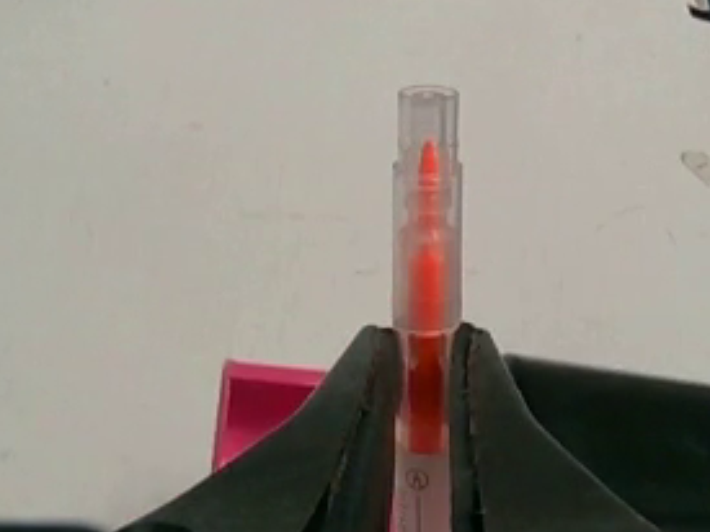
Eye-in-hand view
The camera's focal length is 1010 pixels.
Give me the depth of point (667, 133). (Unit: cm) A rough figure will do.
62 cm.
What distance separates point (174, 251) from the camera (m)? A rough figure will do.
0.49 m.
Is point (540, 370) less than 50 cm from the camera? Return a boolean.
True
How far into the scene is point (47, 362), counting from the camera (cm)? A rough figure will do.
45 cm.
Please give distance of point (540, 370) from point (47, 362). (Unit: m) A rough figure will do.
0.25 m.
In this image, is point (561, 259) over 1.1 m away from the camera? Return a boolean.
False
